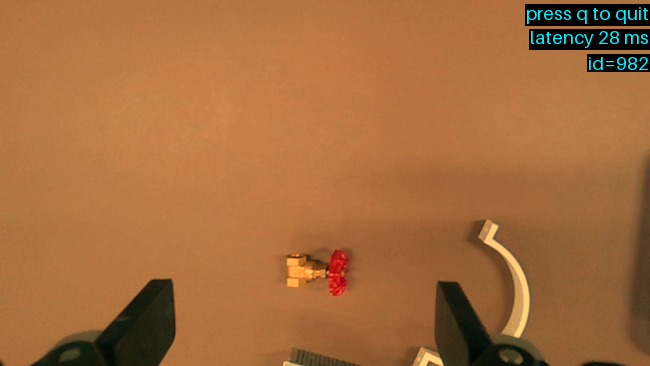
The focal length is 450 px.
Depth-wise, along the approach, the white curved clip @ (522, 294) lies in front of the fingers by 34.6 centimeters.
